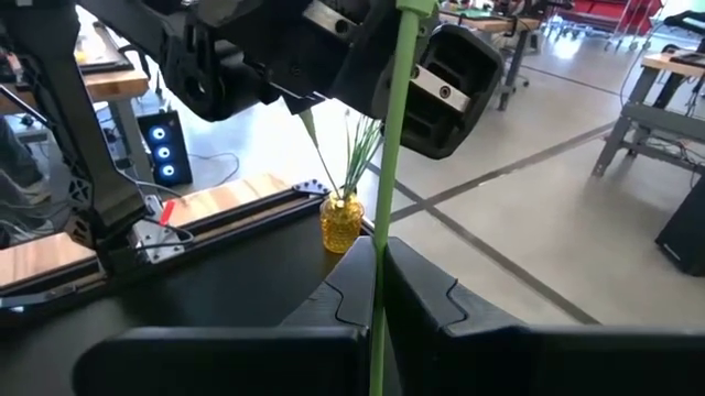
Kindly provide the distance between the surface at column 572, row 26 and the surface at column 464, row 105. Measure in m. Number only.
7.151
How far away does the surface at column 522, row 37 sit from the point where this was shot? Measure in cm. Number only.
314.7
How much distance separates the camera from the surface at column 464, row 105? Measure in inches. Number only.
7.2
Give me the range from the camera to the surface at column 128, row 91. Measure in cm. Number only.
130.2
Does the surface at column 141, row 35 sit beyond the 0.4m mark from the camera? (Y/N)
N
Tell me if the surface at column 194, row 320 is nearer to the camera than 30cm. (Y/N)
N
